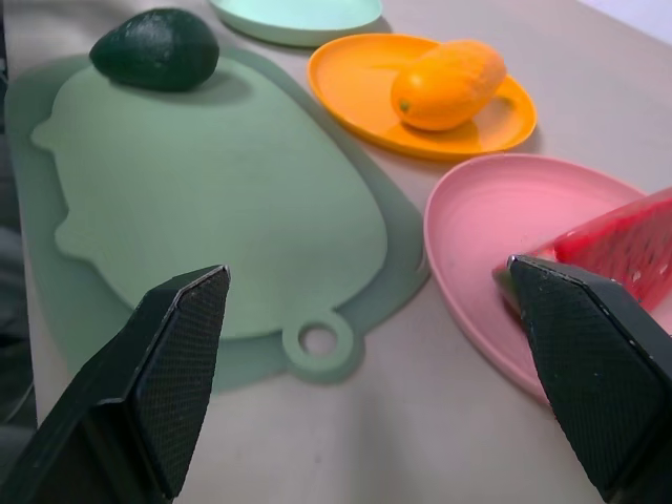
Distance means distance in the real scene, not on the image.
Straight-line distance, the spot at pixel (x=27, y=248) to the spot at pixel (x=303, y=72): 24.9 centimetres.
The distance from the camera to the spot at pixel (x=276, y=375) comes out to 18.1 centimetres.
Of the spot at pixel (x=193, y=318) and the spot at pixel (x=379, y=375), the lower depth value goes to the spot at pixel (x=193, y=318).
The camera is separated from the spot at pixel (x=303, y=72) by 35.5 centimetres.
